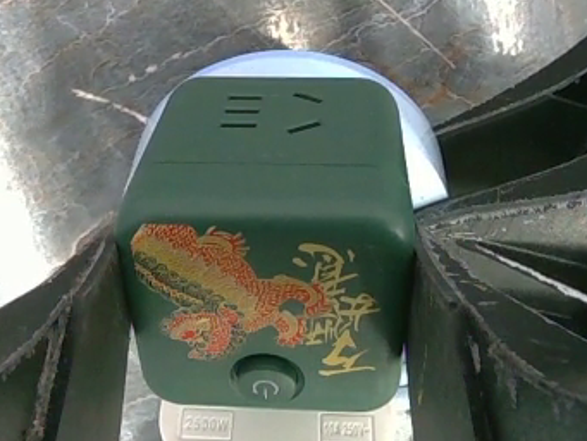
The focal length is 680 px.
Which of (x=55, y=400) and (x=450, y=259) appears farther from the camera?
(x=450, y=259)

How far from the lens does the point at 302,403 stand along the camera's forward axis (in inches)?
5.82

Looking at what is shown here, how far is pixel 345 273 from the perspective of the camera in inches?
4.94

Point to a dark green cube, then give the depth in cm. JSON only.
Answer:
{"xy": [264, 255], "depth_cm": 12.4}

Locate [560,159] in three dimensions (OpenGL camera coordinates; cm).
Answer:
(8.5, 2.0, -21.5)

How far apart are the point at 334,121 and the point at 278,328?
45mm

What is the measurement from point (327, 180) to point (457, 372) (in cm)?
4.5

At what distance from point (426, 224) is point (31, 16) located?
13.7cm

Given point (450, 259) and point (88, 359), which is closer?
point (88, 359)

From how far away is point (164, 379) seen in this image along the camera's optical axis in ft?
0.481

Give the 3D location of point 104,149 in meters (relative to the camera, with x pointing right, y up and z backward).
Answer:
(-0.065, 0.025, -0.228)

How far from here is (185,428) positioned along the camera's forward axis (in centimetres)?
16.1

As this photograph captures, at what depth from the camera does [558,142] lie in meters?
0.210

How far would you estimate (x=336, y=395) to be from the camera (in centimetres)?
14.6

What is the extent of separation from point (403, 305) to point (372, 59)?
14.2 cm

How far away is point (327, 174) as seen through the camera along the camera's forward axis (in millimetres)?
129

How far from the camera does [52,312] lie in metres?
0.094

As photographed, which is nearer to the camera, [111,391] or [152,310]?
[111,391]
